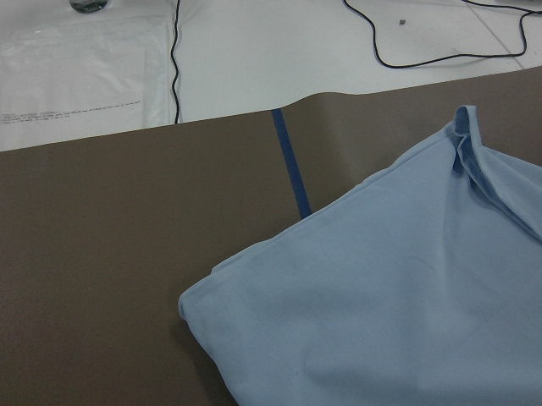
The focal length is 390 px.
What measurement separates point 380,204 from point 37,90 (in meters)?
0.544

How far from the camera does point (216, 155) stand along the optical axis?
38.0cm

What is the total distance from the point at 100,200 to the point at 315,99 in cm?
23.6

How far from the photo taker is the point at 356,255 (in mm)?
315

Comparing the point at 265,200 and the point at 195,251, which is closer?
the point at 195,251

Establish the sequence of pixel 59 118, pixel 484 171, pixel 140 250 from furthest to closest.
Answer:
pixel 59 118 → pixel 484 171 → pixel 140 250

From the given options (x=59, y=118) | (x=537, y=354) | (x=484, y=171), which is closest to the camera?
(x=537, y=354)

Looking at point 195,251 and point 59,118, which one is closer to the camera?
point 195,251

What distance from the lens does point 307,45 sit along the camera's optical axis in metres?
0.645

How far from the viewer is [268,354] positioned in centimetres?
26.9

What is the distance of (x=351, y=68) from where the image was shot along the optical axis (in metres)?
0.610

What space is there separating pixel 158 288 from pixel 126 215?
0.259 ft

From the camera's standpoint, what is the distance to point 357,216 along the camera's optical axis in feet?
1.085

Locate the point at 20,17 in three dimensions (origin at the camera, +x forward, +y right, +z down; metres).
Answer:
(0.709, -0.455, -0.342)

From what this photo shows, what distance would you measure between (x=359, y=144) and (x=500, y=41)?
0.437 metres

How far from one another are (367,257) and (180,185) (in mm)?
177

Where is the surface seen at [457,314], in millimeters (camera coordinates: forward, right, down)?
(288, 136, 80)

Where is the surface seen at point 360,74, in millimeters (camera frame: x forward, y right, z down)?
(601, 136, -199)

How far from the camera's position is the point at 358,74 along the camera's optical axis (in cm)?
60.1

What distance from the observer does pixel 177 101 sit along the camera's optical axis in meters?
0.574

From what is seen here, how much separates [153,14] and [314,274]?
2.009 feet

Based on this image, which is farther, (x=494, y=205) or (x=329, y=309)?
(x=494, y=205)

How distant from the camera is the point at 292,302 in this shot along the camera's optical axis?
28.9cm
